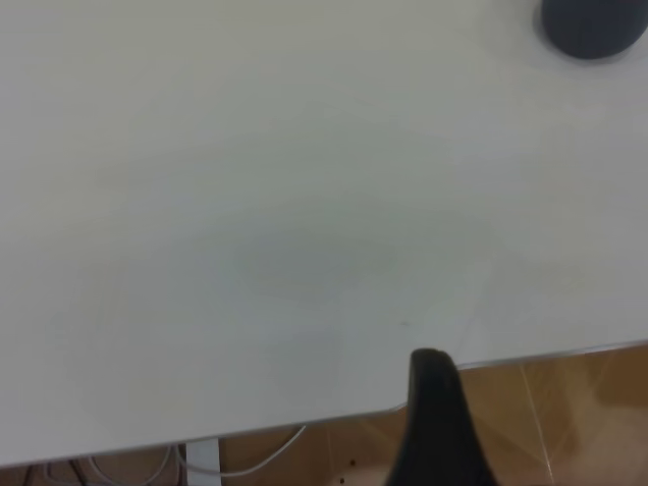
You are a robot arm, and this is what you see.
Question: Which is nearest the camera out of the brownish floor at column 568, row 408 and the point at column 489, row 321?
Answer: The point at column 489, row 321.

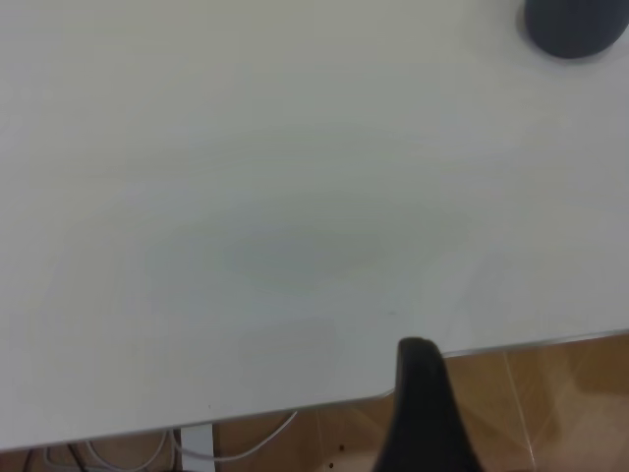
Question: Which is nearest the camera out of the cup at column 575, row 28 and the point at column 588, row 351?
Answer: The cup at column 575, row 28.

